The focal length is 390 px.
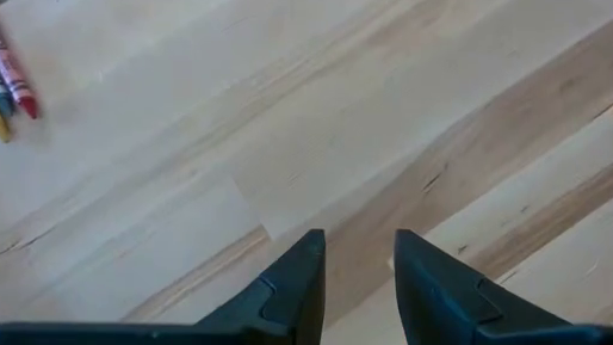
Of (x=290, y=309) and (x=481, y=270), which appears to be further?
(x=481, y=270)

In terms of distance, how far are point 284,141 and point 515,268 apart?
0.151 metres

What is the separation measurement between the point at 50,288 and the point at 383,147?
203mm

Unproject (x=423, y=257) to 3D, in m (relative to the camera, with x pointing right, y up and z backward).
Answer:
(0.026, -0.019, -0.083)

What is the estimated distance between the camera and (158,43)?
0.231 metres

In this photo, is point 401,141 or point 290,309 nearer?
point 290,309

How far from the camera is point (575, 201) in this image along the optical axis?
0.215m

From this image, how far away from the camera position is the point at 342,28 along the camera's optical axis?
0.751ft

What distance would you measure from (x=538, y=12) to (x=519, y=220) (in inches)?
4.95

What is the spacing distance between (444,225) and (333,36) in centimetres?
12.7

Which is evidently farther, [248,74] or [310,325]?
[248,74]

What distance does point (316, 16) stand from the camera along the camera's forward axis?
23.0cm

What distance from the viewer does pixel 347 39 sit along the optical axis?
0.228 metres

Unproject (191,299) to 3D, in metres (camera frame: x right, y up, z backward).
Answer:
(-0.064, -0.071, -0.217)

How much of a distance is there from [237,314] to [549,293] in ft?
0.712

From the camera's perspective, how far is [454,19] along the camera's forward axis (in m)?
0.227

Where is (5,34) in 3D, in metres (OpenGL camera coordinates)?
(-0.175, 0.080, -0.234)

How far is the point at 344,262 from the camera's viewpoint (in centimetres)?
21.6

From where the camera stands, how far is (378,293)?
0.214 meters

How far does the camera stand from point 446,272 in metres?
0.075

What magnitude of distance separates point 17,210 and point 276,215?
0.479 ft
